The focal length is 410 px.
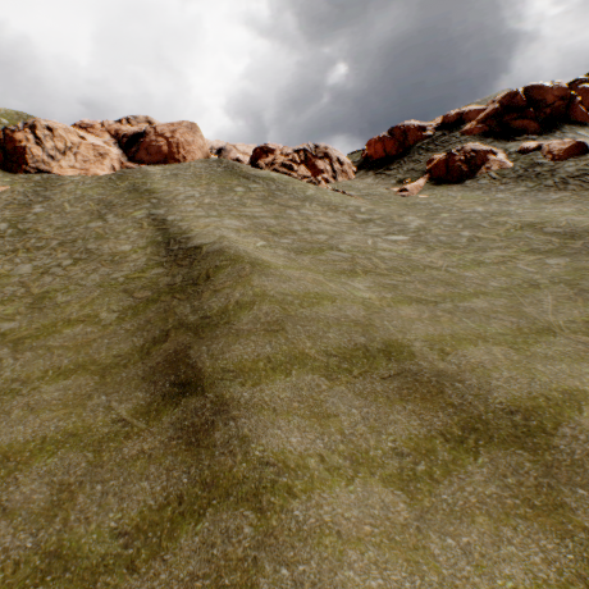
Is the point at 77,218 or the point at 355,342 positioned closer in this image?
the point at 355,342

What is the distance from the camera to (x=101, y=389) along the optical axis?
11326 mm

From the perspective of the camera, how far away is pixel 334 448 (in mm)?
9237

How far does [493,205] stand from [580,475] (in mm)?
26004

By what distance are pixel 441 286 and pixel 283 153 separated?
34572 mm

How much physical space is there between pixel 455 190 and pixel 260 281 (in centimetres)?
2748

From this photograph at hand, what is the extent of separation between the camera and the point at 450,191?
120 ft

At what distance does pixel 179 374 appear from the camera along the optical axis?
11.1 metres

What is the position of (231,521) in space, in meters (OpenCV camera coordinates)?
(-1.15, 4.04, 7.28)

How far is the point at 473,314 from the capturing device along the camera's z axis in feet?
50.4

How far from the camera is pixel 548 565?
24.3ft

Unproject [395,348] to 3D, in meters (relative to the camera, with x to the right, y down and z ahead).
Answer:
(2.93, 1.61, 12.55)

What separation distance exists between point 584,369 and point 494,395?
134 inches

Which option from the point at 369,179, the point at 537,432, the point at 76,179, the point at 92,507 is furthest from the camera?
the point at 369,179

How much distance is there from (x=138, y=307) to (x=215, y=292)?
10.8 feet

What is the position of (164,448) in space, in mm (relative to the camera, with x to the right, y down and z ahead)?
(-2957, 3479, 9064)

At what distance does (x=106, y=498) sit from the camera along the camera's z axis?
26.4ft

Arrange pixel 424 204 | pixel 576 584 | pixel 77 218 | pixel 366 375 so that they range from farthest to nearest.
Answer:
pixel 424 204 > pixel 77 218 > pixel 366 375 > pixel 576 584

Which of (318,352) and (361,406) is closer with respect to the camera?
(361,406)

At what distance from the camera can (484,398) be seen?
1074 centimetres

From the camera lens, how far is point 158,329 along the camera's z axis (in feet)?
45.2

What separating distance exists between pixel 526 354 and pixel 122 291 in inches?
589

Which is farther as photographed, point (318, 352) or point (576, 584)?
point (318, 352)
